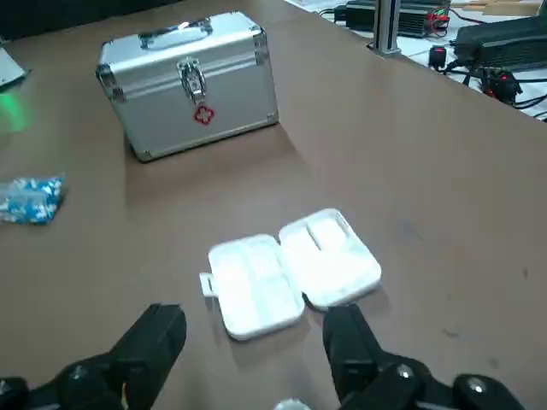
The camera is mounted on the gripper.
**Question:** Find the distance between point [149, 155] and point [161, 207]. [centimetres]
**Answer:** Roughly 12.4 cm

**Question:** So how far away from us is point [449, 157] in this picture? [centimetres]
**Answer:** Roughly 45.4 cm

**Question:** What's the depth to point [23, 135]? [centimetres]
**Answer:** Roughly 70.1 cm

**Question:** checking depth order, point [149, 155] or point [308, 46] nearer the camera?
**Answer:** Point [149, 155]

**Question:** Distance from point [449, 157] to point [180, 248]? [centimetres]
**Answer:** Roughly 37.8 cm

